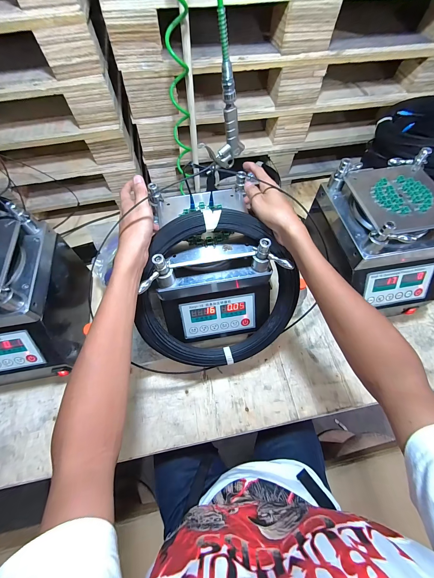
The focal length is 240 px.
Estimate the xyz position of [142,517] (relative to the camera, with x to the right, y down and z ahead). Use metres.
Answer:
(-0.175, 0.539, 0.561)

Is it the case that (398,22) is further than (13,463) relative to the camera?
Yes

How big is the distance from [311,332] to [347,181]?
36.3cm

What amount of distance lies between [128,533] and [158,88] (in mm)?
1093

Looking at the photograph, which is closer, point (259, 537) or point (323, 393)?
point (259, 537)

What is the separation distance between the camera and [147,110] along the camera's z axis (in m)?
0.688

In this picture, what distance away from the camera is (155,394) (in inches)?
22.03

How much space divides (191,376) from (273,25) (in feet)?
3.169

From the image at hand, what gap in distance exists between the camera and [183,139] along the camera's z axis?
79.0cm

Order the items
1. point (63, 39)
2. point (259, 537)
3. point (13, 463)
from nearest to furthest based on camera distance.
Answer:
point (259, 537) < point (13, 463) < point (63, 39)

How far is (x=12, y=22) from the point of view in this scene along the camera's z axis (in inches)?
21.06

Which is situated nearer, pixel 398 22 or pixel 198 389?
pixel 198 389

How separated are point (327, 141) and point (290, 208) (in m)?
0.756

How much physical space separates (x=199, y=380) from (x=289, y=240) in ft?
1.295

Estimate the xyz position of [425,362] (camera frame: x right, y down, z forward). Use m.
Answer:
(0.514, 0.182, 0.586)

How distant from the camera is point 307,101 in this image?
750 mm

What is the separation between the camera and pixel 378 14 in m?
0.752

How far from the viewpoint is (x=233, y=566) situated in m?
0.222

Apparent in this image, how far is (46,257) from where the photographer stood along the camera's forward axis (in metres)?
0.492

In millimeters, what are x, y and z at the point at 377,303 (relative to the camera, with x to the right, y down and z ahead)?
(358, 33, 531)

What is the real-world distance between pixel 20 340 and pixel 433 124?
4.337 ft

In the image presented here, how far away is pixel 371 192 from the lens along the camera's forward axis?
47.9 cm

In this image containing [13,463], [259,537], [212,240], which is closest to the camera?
[259,537]
